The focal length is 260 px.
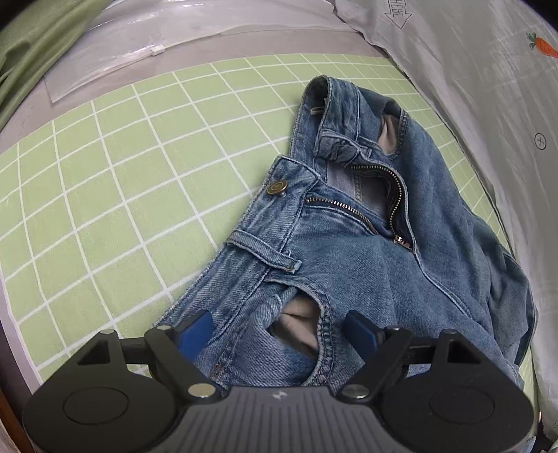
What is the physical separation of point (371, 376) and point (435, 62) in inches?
22.45

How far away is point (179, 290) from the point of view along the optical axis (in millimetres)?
170

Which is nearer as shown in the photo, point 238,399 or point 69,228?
point 238,399

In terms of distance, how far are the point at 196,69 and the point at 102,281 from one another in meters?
0.24

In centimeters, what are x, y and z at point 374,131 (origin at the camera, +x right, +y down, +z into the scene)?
(10.2, -12.7, 23.4)

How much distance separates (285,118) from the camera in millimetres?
240

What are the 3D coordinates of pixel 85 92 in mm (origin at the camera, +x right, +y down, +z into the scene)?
(-202, -171, 179)

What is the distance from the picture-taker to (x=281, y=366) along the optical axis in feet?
0.45

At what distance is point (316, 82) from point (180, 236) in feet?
0.69

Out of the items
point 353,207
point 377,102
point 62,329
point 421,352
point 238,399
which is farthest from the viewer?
point 377,102

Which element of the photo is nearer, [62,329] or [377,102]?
[62,329]

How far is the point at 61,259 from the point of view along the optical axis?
0.479ft

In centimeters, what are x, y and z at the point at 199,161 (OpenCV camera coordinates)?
(-6.3, -7.6, 19.8)

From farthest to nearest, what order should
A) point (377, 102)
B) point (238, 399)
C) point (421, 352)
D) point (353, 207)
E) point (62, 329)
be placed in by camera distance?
point (377, 102), point (353, 207), point (62, 329), point (421, 352), point (238, 399)

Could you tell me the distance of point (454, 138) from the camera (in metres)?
0.38

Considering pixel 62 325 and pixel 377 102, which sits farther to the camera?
pixel 377 102

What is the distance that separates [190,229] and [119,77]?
0.675 ft

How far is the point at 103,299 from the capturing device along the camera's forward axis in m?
0.15

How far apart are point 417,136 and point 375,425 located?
28.2 centimetres

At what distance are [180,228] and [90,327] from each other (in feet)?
0.33

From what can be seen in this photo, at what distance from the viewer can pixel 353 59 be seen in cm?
33.7

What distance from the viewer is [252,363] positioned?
0.456ft

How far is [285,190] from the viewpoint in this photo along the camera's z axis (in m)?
0.20
